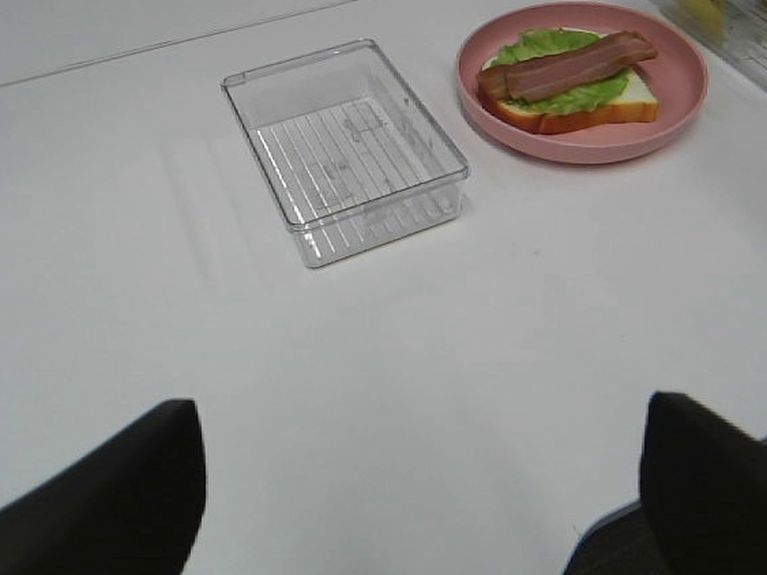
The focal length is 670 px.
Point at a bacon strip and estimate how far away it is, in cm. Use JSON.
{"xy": [537, 78], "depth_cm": 55.0}
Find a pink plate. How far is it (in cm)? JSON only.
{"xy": [676, 76], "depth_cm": 58.2}
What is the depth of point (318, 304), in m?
0.453
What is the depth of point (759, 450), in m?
0.096
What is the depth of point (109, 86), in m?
0.626
